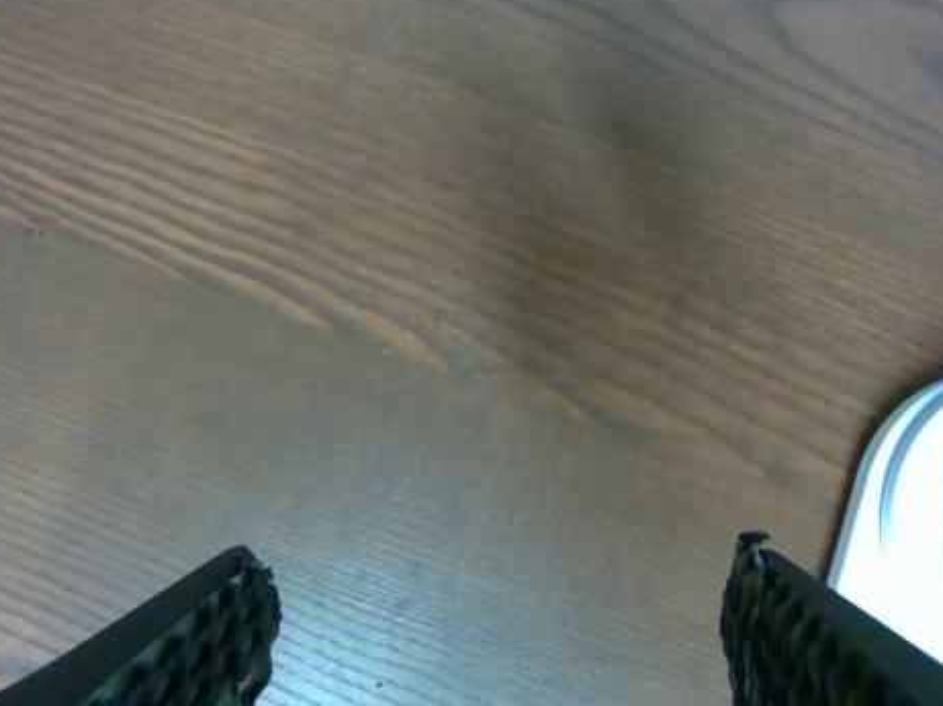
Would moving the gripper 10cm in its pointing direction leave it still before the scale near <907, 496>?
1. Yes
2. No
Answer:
1.
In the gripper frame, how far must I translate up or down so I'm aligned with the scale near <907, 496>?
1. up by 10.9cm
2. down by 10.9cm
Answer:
2.
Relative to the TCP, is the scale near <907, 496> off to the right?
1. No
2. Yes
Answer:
2.
